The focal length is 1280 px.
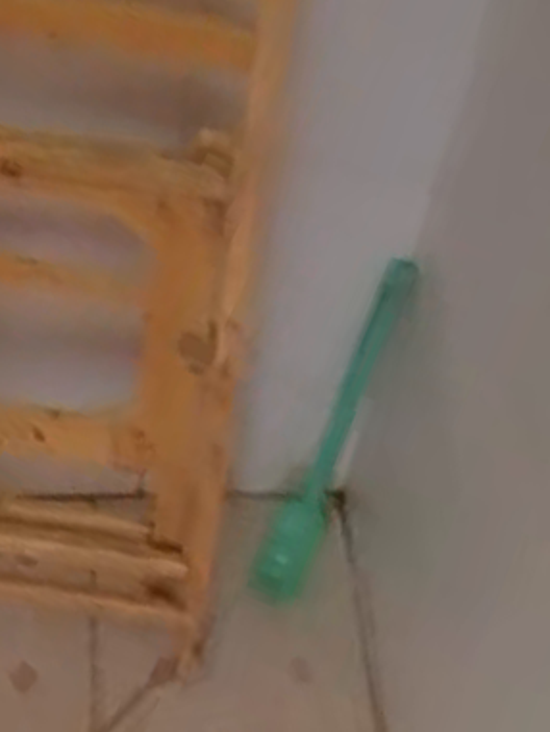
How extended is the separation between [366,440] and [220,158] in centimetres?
60.2

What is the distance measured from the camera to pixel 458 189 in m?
1.286

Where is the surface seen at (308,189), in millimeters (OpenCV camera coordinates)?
(34, -180, 1296)

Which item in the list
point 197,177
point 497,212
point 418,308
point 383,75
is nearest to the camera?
point 197,177

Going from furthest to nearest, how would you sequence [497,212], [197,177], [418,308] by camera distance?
[418,308]
[497,212]
[197,177]

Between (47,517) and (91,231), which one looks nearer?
(91,231)

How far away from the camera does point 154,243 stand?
3.413 ft

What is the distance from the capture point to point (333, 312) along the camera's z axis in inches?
53.92

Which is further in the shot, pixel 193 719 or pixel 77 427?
pixel 193 719

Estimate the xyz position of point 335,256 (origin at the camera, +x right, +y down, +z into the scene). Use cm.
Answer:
(6.3, -11.4, 133.0)

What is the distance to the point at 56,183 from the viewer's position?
1025 millimetres

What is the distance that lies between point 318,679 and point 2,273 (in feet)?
1.941

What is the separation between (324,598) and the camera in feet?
4.842

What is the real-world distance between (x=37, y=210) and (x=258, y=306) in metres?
0.391

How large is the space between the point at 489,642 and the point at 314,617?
0.192 metres

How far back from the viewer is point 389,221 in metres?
1.298

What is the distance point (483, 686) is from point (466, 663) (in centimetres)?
3.0

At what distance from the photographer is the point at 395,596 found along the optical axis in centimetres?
150.7

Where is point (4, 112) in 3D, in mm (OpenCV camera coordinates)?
(-219, -205, 1012)

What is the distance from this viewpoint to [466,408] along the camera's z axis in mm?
1477

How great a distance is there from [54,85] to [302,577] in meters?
0.676

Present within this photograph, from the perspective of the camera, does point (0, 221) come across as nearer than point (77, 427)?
Yes

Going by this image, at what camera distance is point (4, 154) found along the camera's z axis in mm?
1018
